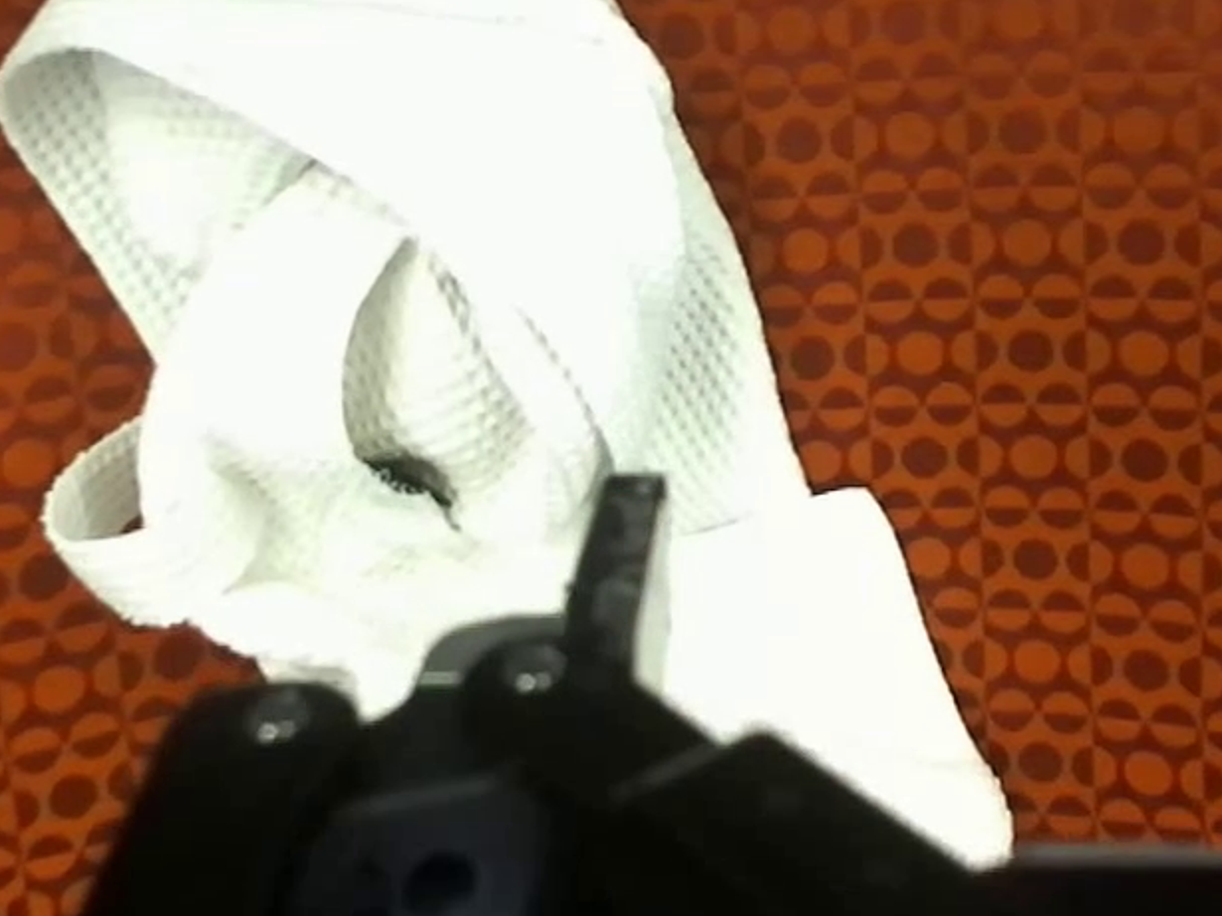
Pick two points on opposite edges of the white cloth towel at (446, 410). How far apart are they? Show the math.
True size ~ 17.4 cm
Edge pixels: (91, 587), (740, 264)
Apparent size = sqrt((740 - 91)**2 + (587 - 264)**2) = 725 px
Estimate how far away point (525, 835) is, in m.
0.114
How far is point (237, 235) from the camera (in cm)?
30.7
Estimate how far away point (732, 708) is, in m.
0.391
